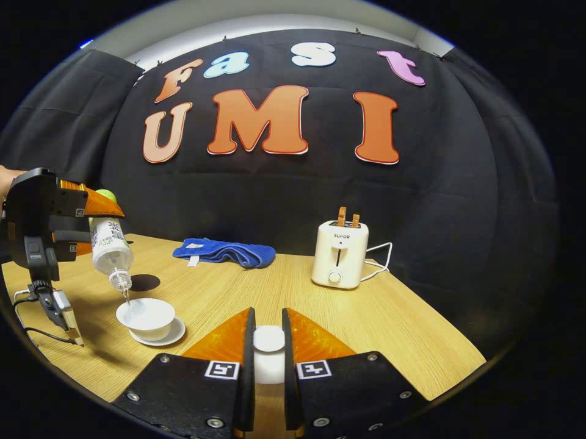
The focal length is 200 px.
- how far away is the wooden table seen at (x=398, y=323) from the cream toaster seen at (x=339, y=254)
Report lengths in millimetres.
- 213 millimetres
- how far away is the folded blue towel seen at (x=225, y=251) from the surface at (x=204, y=297)
Report lengths in millimetres.
- 255 millimetres
- how far away is the surface at (x=188, y=186) from the surface at (x=154, y=111)
Report lengths in millimetres.
- 538 millimetres
- how far away is the surface at (x=256, y=302) from the surface at (x=168, y=207)
Report lengths in millimetres.
- 636 millimetres
- how far away is the surface at (x=402, y=174) from the surface at (x=208, y=318)
Report lengths in millimetres.
- 660 millimetres
- Which is further into the scene, the surface at (x=188, y=186) or the folded blue towel seen at (x=225, y=251)?
- the surface at (x=188, y=186)
- Work out how far the wooden table seen at (x=398, y=323) is from the camera's viewpoint. Report lengths in millimetres.
- 266 millimetres
- Would the surface at (x=154, y=111) be farther from the viewpoint than the cream toaster seen at (x=339, y=254)? True or false?
- true
